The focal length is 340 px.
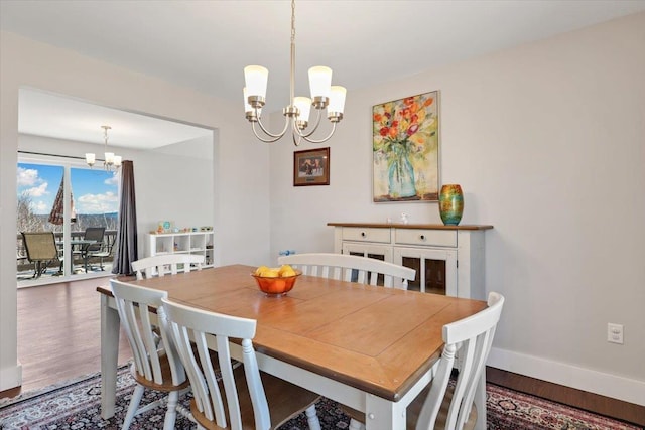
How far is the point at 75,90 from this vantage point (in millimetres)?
2506

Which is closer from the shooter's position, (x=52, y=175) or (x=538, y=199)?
(x=538, y=199)

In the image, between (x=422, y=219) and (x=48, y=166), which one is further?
(x=48, y=166)

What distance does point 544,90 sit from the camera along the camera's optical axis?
7.55 feet

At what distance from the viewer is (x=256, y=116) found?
1.60 metres

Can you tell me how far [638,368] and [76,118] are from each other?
592 cm

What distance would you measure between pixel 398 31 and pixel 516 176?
51.2 inches

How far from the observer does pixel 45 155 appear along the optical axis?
5.34 metres

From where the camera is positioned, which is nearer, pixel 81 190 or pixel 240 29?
pixel 240 29

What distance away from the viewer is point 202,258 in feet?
7.73

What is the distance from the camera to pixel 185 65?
2723 mm

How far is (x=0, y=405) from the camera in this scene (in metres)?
1.95

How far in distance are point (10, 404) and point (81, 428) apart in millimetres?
629

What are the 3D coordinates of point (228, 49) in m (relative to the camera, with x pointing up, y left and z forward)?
(1.20, 0.69, 2.44)

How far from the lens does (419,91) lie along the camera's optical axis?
9.34 feet

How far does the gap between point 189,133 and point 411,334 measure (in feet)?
16.1

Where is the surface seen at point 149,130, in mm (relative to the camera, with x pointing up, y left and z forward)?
(1235, 2522, 4898)

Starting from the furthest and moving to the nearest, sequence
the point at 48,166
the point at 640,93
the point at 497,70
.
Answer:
the point at 48,166 > the point at 497,70 > the point at 640,93

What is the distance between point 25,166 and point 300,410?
21.0 feet

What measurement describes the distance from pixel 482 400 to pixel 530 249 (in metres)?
1.42

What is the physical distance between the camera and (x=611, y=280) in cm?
209

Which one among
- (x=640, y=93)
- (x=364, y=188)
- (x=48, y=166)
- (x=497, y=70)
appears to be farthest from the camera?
(x=48, y=166)

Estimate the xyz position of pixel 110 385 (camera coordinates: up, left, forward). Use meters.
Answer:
(-0.91, 1.13, 1.79)
